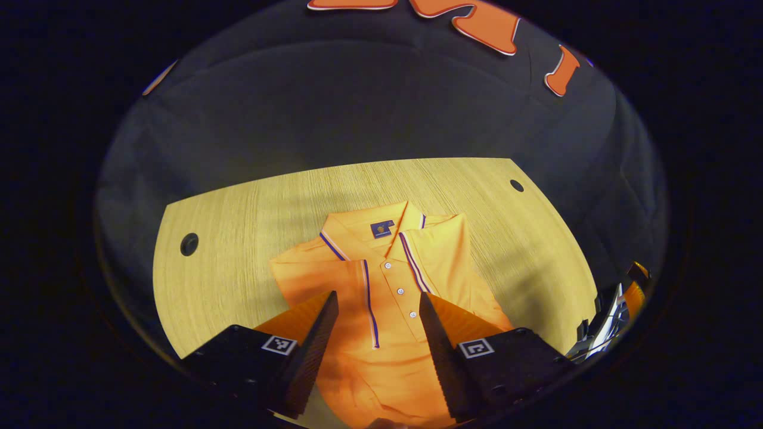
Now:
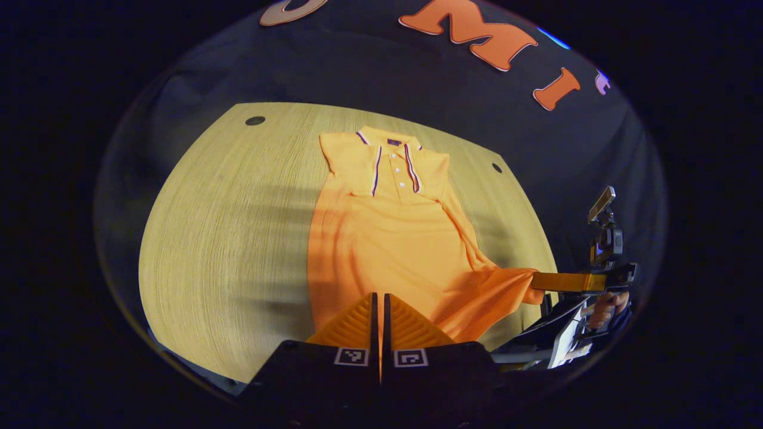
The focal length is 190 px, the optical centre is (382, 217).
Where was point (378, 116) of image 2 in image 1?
[346, 170]
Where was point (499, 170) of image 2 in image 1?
[520, 187]
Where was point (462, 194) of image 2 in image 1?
[495, 277]
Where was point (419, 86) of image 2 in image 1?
[385, 108]
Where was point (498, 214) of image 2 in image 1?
[539, 276]
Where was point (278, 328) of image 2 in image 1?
out of view
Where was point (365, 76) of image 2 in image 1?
[294, 123]
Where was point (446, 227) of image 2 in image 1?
hidden
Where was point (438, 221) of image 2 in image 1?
hidden
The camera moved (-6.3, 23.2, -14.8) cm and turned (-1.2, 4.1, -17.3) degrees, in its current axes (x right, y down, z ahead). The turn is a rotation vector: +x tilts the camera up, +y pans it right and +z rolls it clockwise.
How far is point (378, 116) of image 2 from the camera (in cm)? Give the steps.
Same point in image 1: (346, 170)
Lens distortion: too large to triangulate
Depth by eye ≈ 55.7 cm
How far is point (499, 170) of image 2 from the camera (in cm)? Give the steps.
Same point in image 1: (520, 187)
Lens distortion: too large to triangulate
Depth by eye ≈ 62.7 cm
